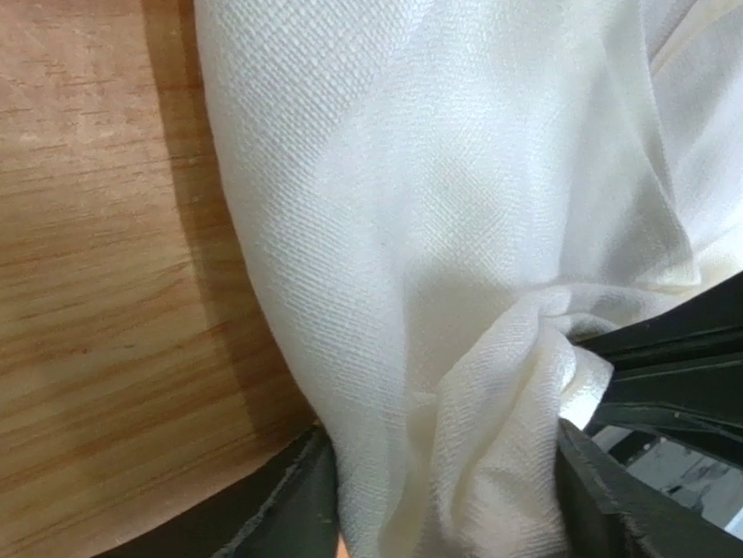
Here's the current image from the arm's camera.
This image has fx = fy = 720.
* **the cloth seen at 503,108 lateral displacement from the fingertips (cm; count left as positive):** -1.2
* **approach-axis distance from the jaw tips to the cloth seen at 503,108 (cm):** 5.0
